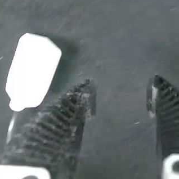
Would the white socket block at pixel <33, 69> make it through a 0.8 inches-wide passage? No.
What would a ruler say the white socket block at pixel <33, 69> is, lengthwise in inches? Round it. 3 inches.
